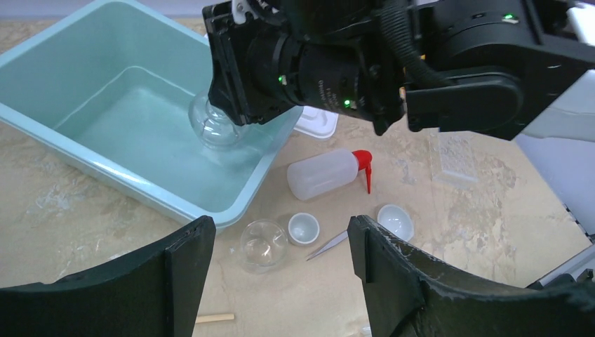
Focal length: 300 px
straight-line distance the surface at (504, 265) to the surface at (478, 241) - 2 in
depth separation the surface at (103, 201) to the surface at (504, 265) - 5 in
camera depth of the surface at (375, 109) - 7 in
